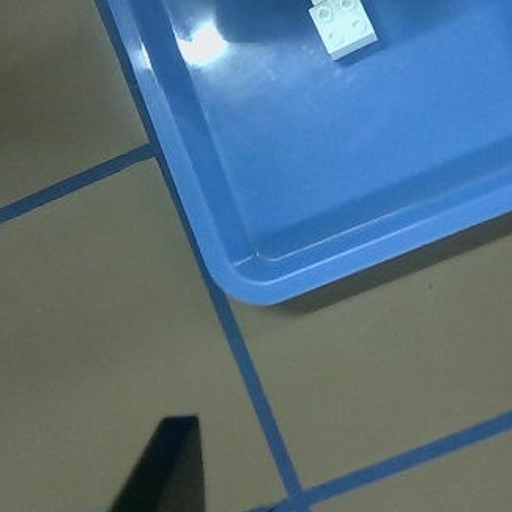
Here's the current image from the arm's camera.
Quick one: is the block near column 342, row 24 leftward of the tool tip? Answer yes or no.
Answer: yes
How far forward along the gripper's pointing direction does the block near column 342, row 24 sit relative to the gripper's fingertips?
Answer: That'd be 12.3 in.
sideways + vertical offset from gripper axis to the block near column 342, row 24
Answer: It's 1.1 in left and 4.4 in up.
